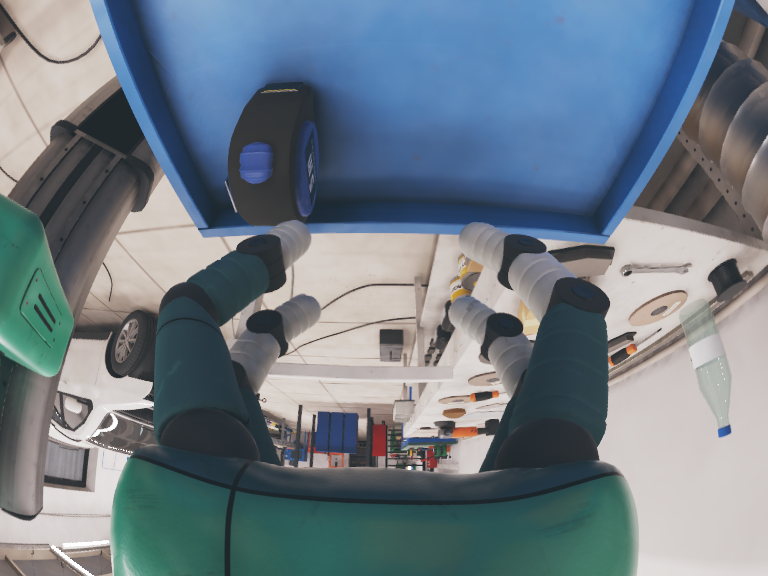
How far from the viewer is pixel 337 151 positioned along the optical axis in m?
0.188

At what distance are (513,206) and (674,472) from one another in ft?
3.802

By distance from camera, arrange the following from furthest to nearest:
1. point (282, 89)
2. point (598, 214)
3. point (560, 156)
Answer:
point (598, 214) > point (560, 156) > point (282, 89)

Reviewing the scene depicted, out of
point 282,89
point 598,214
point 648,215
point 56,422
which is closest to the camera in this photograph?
point 282,89

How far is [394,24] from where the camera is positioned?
117 mm

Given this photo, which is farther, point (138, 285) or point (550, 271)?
point (138, 285)

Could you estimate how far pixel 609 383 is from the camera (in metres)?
1.009

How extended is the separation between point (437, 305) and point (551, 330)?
4.859 feet

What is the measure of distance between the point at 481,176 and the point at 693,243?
0.408 meters

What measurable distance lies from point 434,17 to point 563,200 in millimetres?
168

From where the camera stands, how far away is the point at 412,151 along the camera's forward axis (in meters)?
0.187

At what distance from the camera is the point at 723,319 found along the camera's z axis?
51.1 cm

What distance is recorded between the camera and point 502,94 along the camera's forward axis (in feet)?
0.483

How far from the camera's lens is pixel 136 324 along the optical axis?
2.387 metres

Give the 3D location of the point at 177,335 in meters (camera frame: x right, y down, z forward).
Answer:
(-0.045, 0.010, 0.058)

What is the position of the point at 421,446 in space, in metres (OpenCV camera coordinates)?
(0.533, 2.253, 4.044)

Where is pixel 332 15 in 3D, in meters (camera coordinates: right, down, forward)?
(-0.025, -0.134, 0.112)

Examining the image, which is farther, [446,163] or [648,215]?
[648,215]

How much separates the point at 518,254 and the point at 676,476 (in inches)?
47.83

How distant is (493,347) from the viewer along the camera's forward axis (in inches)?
4.64

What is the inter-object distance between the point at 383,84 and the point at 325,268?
1.760 metres

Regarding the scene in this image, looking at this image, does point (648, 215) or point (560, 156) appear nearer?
point (560, 156)

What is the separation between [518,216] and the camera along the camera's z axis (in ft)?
0.721
